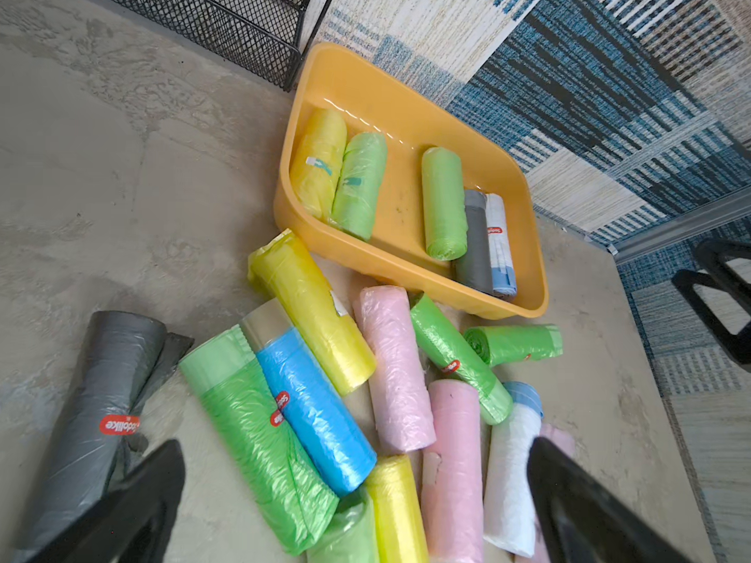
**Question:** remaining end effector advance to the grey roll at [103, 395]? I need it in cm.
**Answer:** It's 8.3 cm.

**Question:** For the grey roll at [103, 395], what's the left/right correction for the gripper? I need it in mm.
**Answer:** Close to 147 mm to the left.

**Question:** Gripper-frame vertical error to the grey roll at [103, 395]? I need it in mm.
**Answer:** It's 71 mm down in the gripper's frame.

